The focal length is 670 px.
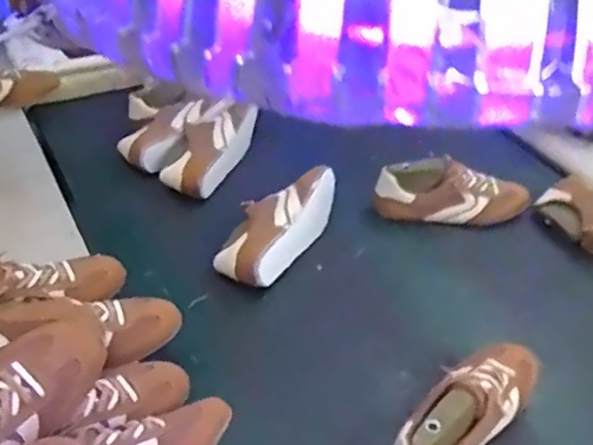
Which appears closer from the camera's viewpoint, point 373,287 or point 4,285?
point 4,285

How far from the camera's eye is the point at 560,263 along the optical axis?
1044 millimetres

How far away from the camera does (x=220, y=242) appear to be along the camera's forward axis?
1.021m

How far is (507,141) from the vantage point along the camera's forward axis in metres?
1.347

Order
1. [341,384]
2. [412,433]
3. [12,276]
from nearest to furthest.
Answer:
[412,433] < [12,276] < [341,384]

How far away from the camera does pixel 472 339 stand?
35.60 inches

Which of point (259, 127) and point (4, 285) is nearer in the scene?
point (4, 285)

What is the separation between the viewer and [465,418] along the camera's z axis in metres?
0.722

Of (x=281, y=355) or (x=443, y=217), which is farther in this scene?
(x=443, y=217)

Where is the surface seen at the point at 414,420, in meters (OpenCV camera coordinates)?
(0.131, 0.220, 0.743)

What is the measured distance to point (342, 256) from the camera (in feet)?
3.448

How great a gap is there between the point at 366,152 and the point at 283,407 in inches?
21.57

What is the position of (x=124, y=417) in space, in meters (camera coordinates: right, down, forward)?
(-0.174, 0.198, 0.672)

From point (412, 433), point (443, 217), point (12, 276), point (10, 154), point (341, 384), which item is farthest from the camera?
point (10, 154)

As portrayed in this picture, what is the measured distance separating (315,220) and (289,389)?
0.297 metres

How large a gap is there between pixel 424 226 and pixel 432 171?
3.69 inches

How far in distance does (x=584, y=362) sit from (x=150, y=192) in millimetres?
722

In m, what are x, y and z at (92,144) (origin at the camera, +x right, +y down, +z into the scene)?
(-0.384, -0.145, 1.248)

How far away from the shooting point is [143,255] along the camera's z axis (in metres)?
1.002

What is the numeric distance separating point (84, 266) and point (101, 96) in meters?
0.626

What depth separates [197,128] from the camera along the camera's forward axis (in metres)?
1.184

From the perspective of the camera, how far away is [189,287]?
972 mm
